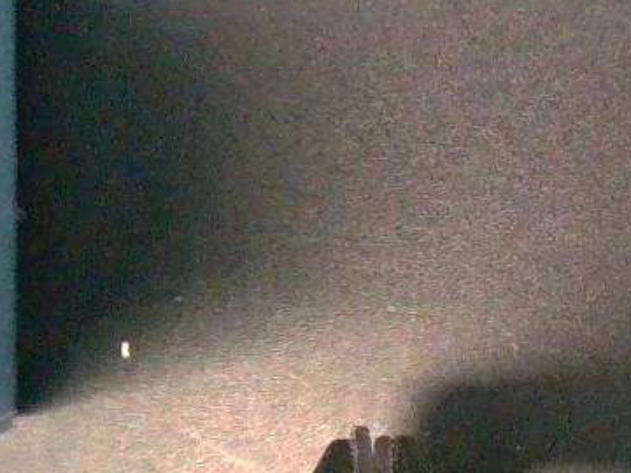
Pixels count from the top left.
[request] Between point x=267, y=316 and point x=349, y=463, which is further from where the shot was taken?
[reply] point x=267, y=316
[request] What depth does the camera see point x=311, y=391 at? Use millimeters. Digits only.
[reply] 112
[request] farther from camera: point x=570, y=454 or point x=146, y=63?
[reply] point x=146, y=63
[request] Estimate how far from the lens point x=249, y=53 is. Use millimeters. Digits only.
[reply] 122
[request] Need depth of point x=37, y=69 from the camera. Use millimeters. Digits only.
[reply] 148
